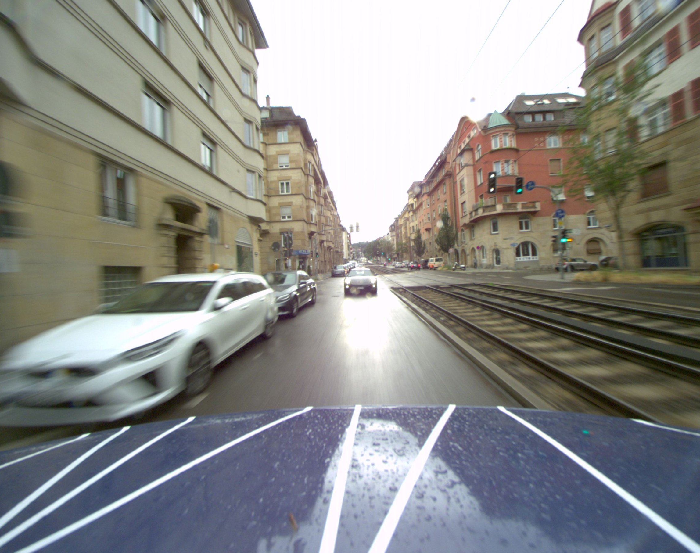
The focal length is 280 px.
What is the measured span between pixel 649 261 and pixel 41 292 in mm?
25707

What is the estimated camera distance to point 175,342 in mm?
3356

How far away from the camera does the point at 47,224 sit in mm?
6106

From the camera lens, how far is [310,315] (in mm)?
9368

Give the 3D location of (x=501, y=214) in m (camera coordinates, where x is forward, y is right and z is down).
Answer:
(32.91, 18.60, -7.50)

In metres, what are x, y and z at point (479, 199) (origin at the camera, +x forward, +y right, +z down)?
(36.37, 17.57, -10.43)

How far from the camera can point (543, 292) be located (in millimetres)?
12223

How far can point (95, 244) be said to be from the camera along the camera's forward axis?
7.19 metres

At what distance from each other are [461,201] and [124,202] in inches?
1599

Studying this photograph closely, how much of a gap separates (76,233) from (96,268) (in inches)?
37.4

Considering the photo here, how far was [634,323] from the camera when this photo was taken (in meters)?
6.64

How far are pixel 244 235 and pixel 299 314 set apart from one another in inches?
334

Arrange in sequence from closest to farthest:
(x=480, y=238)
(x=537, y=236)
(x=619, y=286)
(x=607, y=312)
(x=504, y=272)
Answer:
(x=607, y=312) < (x=619, y=286) < (x=504, y=272) < (x=537, y=236) < (x=480, y=238)

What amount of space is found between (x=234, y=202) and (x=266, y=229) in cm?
1928

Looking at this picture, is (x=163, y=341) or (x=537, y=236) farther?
(x=537, y=236)

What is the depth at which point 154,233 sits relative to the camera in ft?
30.2

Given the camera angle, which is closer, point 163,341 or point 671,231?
point 163,341

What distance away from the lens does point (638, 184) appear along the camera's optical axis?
15.3 meters

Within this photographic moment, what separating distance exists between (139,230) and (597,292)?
1768 cm

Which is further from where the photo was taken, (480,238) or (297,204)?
(480,238)

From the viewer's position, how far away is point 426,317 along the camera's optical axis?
8585mm

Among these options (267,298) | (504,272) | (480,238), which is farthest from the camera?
(480,238)

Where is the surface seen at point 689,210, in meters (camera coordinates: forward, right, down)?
(12.58, 16.26, -3.16)
